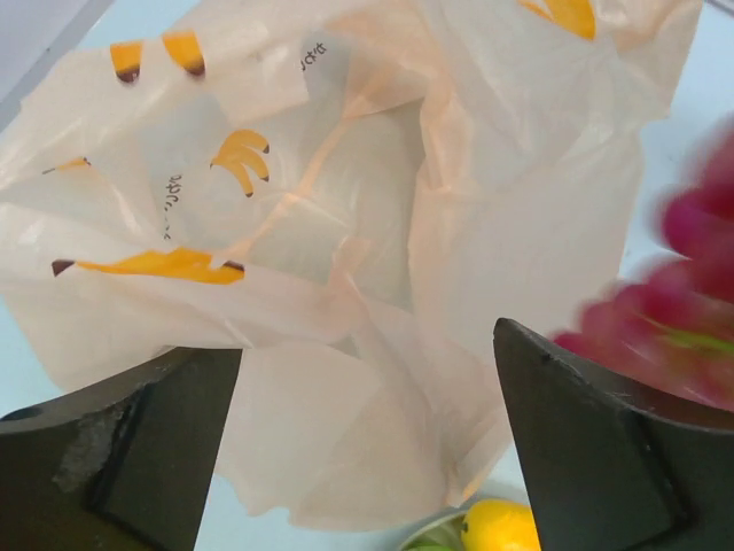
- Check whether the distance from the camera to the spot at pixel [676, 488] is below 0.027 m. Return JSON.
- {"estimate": false}
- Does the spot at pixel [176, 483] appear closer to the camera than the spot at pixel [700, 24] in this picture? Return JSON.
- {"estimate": true}
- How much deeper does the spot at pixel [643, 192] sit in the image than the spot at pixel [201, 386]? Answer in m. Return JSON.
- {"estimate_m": 0.289}
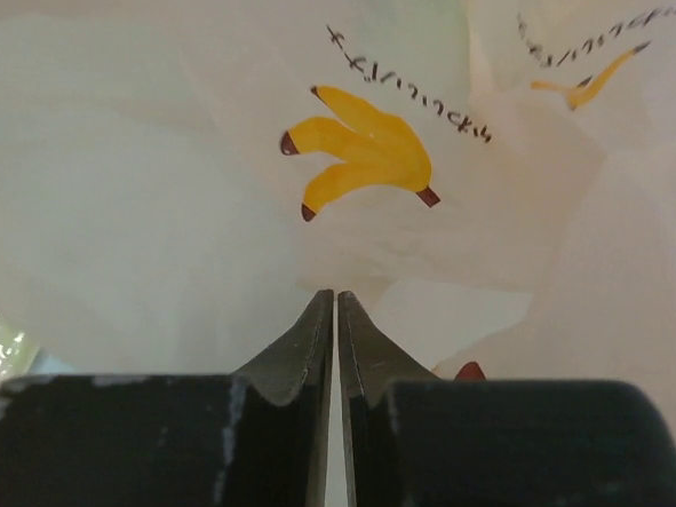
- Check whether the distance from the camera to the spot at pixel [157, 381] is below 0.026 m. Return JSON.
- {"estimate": false}
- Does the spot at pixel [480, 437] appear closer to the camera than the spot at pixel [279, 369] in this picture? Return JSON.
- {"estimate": true}
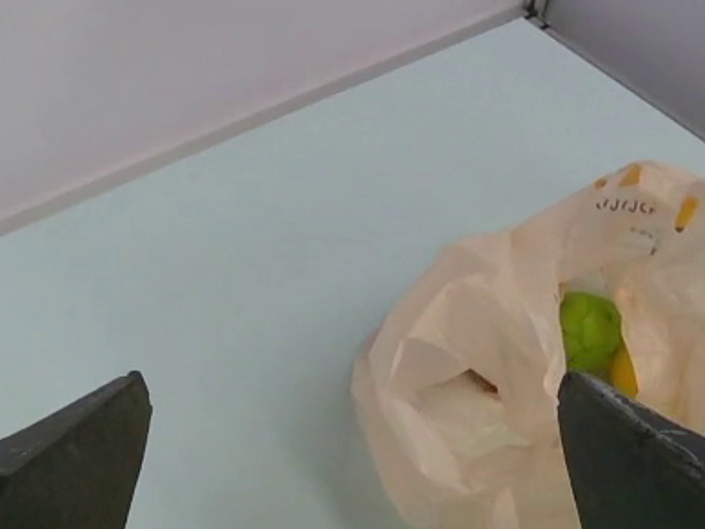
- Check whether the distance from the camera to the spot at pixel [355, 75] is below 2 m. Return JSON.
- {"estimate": true}
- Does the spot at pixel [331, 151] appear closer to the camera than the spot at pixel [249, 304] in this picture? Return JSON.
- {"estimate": false}
